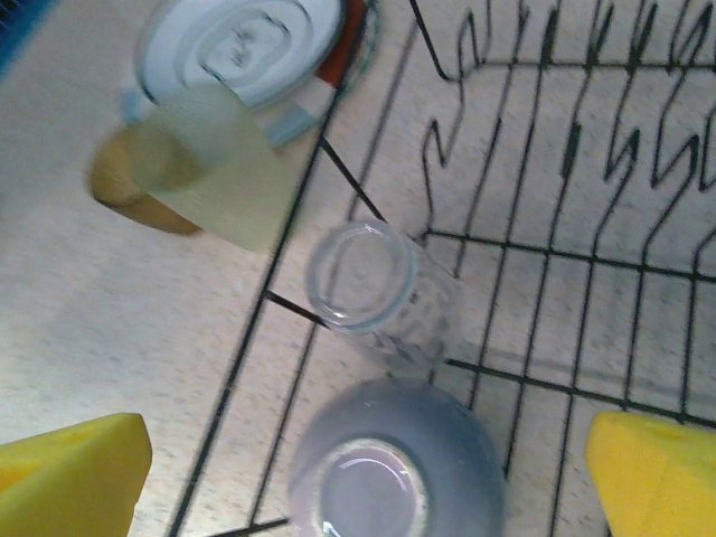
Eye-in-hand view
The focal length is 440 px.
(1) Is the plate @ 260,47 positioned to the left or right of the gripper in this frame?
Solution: left
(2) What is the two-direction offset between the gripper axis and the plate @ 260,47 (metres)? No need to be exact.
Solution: left 0.09 metres, up 0.08 metres
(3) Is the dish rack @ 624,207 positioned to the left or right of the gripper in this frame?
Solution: right
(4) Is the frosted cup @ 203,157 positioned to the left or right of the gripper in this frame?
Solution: left
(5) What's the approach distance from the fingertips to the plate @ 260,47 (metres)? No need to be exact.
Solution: about 0.38 metres
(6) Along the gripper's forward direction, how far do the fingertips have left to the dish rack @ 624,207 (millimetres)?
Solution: about 208 millimetres
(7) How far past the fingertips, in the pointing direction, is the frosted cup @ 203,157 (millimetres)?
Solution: about 181 millimetres
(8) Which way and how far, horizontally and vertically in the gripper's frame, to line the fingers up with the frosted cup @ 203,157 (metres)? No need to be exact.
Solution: left 0.09 metres, up 0.02 metres
